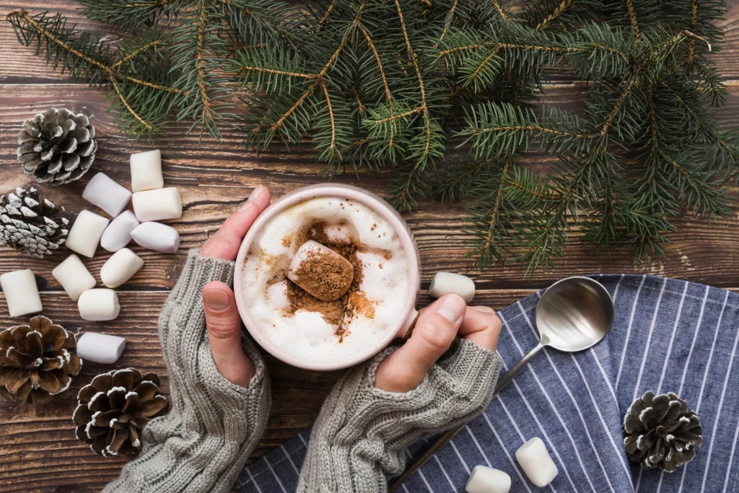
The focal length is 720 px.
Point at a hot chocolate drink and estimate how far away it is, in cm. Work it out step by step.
Position in the image: (325, 278)
Edges: (250, 315), (400, 242)
Apparent size = √((400 − 250)² + (315 − 242)²) = 167 px
Actual size ≈ 9.4 cm
Depth = focal length × actual size ÷ apparent size = 720 × 9.4 ÷ 167 = 40.5 cm
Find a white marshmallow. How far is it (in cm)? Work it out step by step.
Position in the image: (99, 347)
Edges: (77, 346), (123, 348)
Apparent size = √((123 − 77)² + (348 − 346)²) = 46 px
Actual size ≈ 3.0 cm
Depth = focal length × actual size ÷ apparent size = 720 × 3.0 ÷ 46 = 47.0 cm
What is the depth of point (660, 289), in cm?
46.8
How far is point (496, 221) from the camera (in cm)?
44.4
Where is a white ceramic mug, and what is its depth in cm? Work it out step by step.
Position in the image: (358, 198)
Edges: (263, 347), (392, 207)
Apparent size = √((392 − 263)² + (347 − 207)²) = 190 px
Actual size ≈ 10.4 cm
Depth = focal length × actual size ÷ apparent size = 720 × 10.4 ÷ 190 = 39.4 cm
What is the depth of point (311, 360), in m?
0.399
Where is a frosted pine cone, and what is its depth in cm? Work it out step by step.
Position in the image: (117, 411)
Edges: (84, 441), (156, 374)
Apparent size = √((156 − 84)² + (441 − 374)²) = 98 px
Actual size ≈ 6.1 cm
Depth = focal length × actual size ÷ apparent size = 720 × 6.1 ÷ 98 = 44.8 cm
